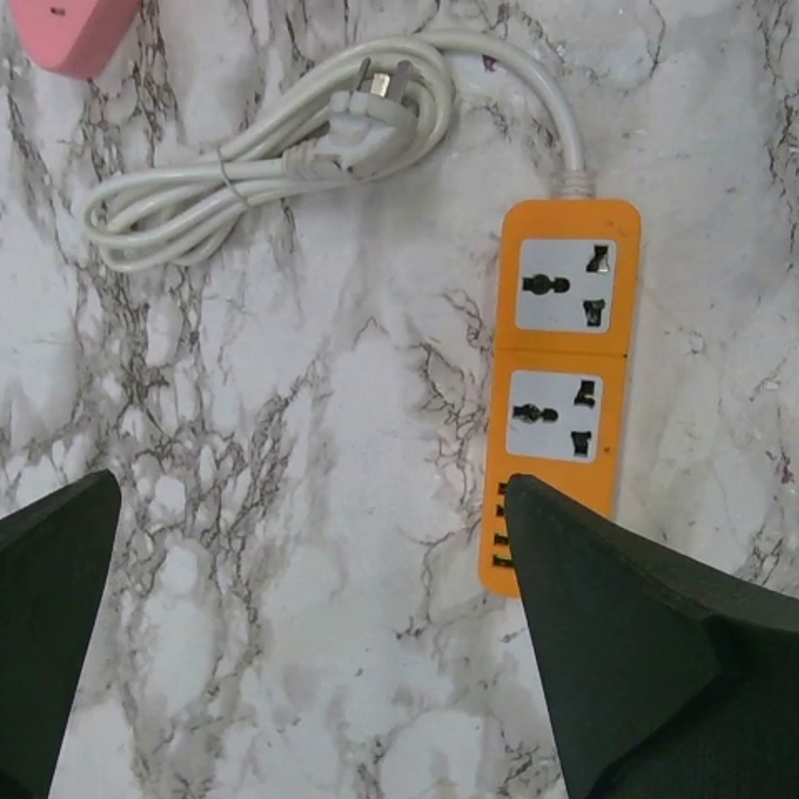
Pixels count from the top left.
gripper close to the orange power strip: should it move right or left to line up?
right
To land on the orange power strip, should the pink cube adapter move up or down on screen?
down
Does the pink cube adapter lie to the right of the gripper in the frame? Write 1 for yes and 0 for no.
0
